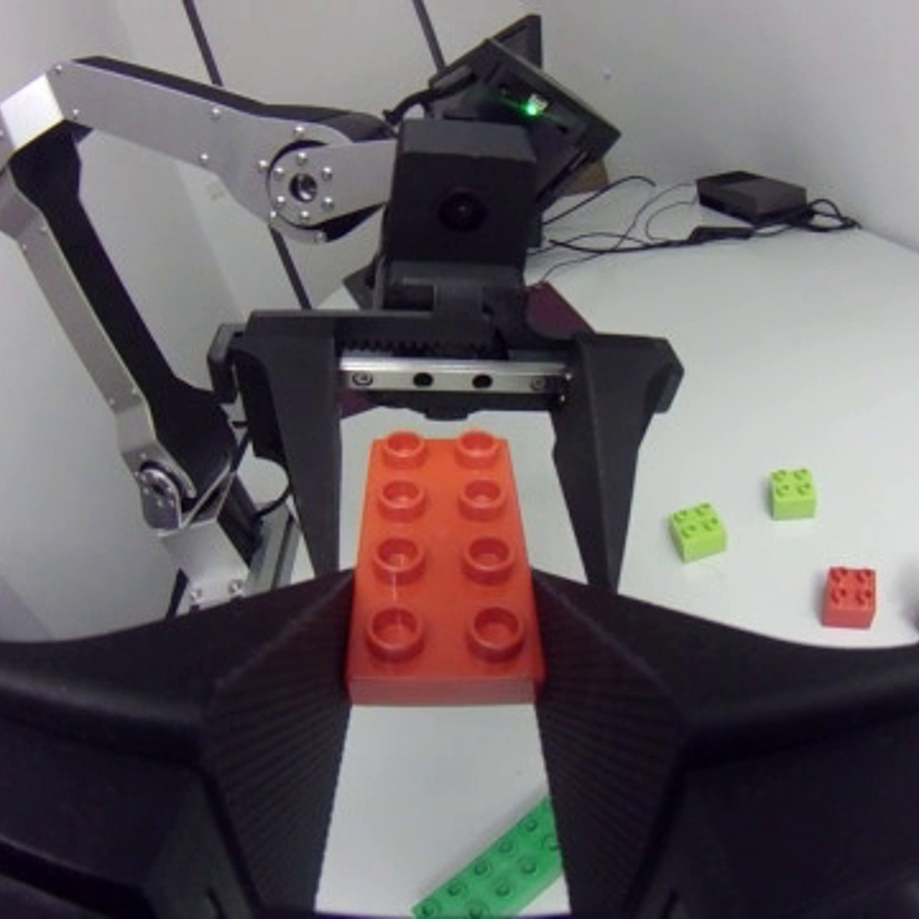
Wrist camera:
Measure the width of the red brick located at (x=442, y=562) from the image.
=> Approximately 3.1cm
